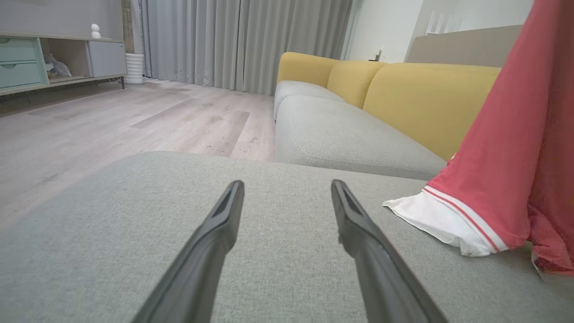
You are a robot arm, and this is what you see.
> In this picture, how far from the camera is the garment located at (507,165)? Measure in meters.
0.249 meters
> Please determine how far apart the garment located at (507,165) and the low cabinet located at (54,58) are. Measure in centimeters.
304.1 centimeters
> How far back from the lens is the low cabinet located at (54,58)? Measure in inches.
72.6 inches
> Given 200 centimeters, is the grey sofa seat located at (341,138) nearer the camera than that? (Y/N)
Y
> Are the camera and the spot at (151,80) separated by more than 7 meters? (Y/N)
N
